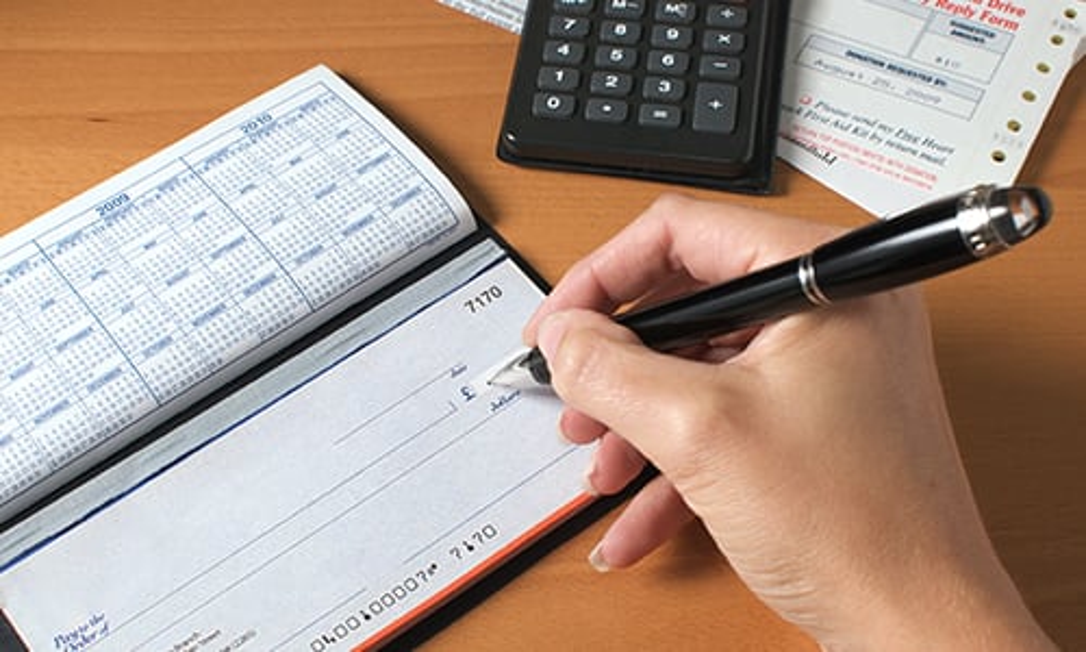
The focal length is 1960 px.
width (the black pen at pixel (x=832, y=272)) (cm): 1.2
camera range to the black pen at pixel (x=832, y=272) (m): 0.451
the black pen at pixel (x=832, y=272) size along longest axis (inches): 5.2
